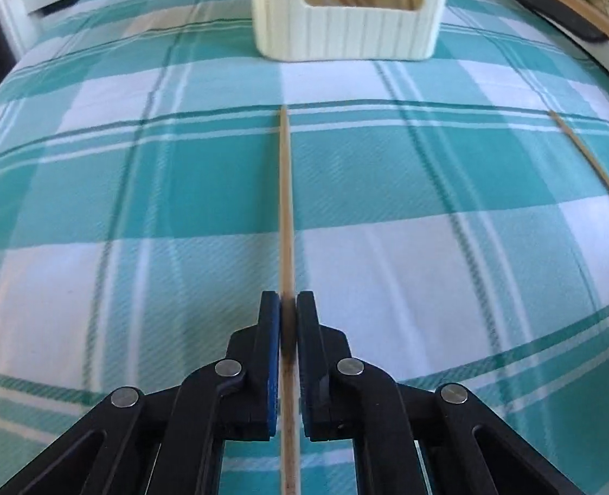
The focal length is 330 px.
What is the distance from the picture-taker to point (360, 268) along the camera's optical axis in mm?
147

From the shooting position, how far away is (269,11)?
0.656ft

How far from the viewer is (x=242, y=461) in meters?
0.104

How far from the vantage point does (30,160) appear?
17.6 cm

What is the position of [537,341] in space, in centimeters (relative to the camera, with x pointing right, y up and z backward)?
(11.2, -4.8, -12.8)

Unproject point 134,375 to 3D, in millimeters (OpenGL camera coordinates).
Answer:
(-68, -54, -117)

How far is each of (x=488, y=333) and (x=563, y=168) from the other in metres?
0.159

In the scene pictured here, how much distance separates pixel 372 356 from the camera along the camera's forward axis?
0.128 metres

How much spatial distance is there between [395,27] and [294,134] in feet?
0.440

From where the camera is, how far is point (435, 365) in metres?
0.125

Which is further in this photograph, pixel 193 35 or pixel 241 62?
pixel 193 35

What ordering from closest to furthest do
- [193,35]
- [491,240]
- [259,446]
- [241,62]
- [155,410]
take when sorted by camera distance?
[155,410]
[259,446]
[491,240]
[241,62]
[193,35]

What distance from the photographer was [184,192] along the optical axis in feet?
0.543

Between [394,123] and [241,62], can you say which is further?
[241,62]

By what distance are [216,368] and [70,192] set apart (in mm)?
158

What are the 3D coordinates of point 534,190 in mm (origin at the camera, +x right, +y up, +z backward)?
(150, 33, -178)

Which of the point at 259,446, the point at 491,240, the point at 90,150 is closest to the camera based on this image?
the point at 259,446

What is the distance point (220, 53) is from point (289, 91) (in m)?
0.087

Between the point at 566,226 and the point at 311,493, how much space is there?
0.659ft

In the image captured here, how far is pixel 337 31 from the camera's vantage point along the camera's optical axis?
21.5cm

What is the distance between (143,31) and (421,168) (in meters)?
0.324

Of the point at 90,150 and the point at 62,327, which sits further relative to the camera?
the point at 90,150

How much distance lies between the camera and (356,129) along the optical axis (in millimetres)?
195
